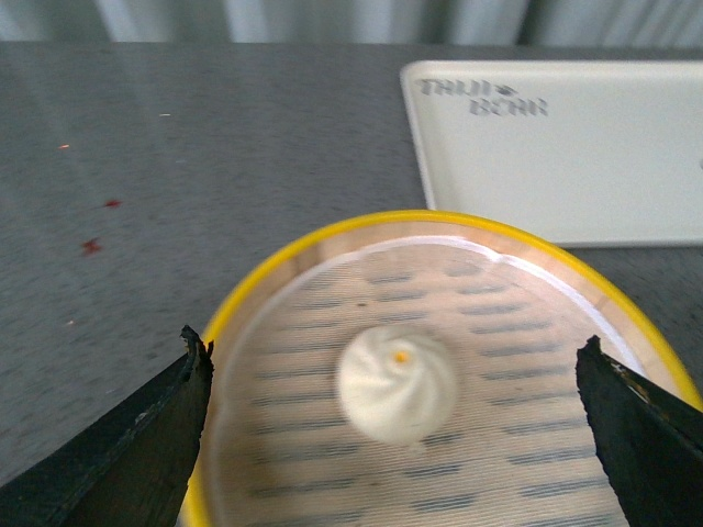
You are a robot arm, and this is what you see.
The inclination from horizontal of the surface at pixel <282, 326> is 28°.
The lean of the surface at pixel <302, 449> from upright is 87°.
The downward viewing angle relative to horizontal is 49°.
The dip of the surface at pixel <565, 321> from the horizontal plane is 51°.
